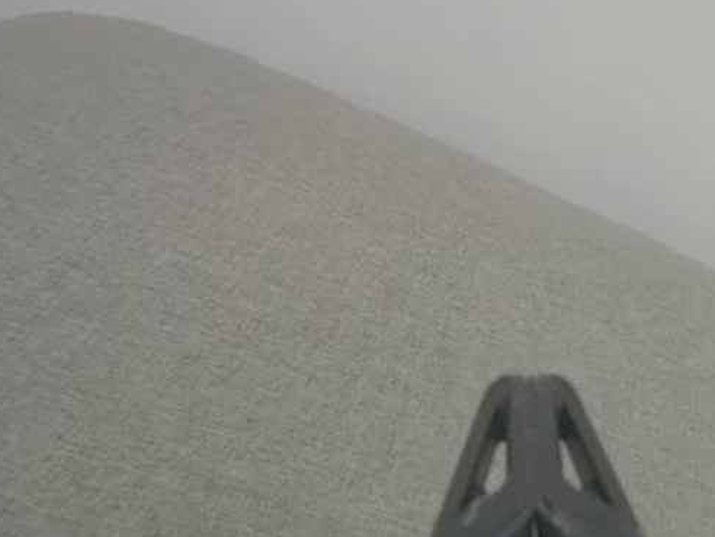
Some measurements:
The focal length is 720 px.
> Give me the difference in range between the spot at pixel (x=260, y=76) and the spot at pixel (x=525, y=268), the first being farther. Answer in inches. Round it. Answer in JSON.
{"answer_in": 5}
